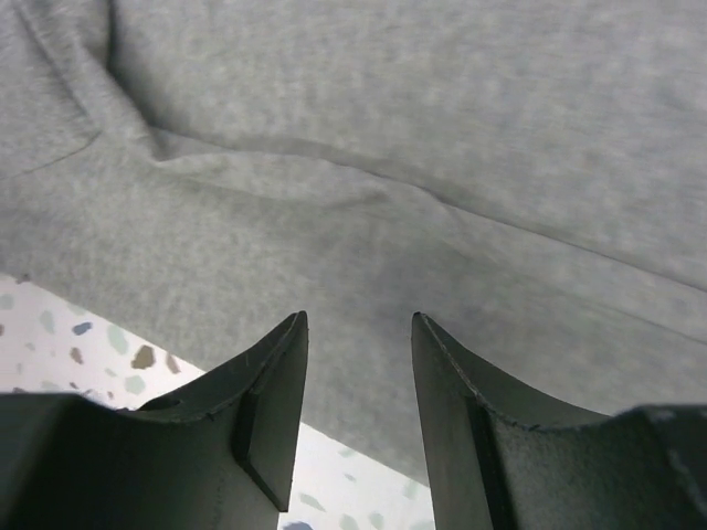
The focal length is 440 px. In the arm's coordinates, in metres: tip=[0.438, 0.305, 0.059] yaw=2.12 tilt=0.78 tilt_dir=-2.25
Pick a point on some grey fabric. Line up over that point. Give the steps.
Grey fabric: at (224, 166)
Where the gripper would land: (388, 300)
Error right in the picture ~ -0.067 m
Error up in the picture ~ 0.057 m
Picture right, in the arm's axes = (cos(yaw), sin(yaw)) = (cos(2.12), sin(2.12)) = (-0.522, 0.853)
Picture up, in the arm's axes = (-sin(yaw), cos(yaw)) = (-0.853, -0.522)
Move = error right * picture right + error up * picture up = -0.067 * (-0.522, 0.853) + 0.057 * (-0.853, -0.522) = (-0.014, -0.087) m
Goal = tip + move = (0.438, 0.305) + (-0.014, -0.087) = (0.424, 0.218) m
Length of the move = sqrt((-0.014)**2 + (-0.087)**2) = 0.088 m
Lined up before moving (within 0.02 m)? 0.088 >= 0.02, so no
